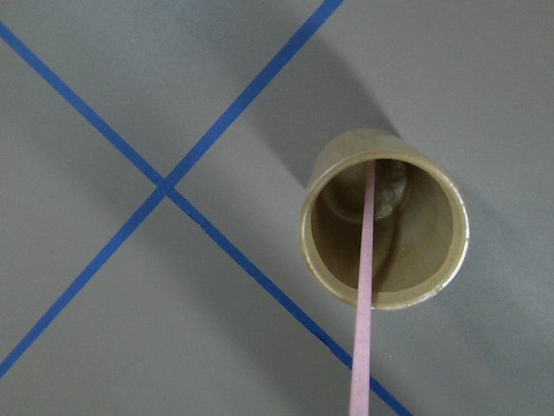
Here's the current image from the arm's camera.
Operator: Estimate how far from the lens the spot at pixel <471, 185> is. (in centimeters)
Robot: ~30.2 centimeters
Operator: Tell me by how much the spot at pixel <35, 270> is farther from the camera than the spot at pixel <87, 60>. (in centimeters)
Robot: ~6.3 centimeters
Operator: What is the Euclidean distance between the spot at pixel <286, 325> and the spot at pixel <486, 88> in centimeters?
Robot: ~24.7 centimeters
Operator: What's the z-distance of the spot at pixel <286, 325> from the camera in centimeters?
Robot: ~35.8 centimeters
